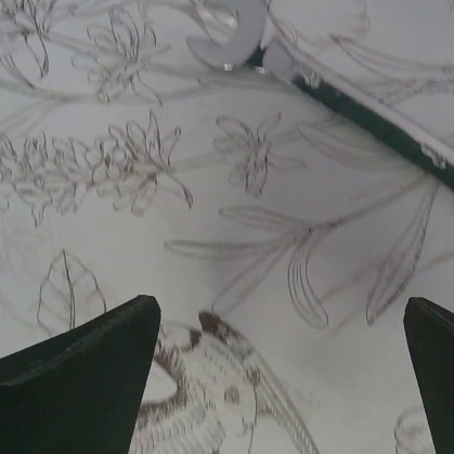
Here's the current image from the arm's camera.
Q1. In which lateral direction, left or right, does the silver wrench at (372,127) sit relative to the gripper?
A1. right

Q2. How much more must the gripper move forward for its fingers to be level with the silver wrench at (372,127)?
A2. around 8.7 cm

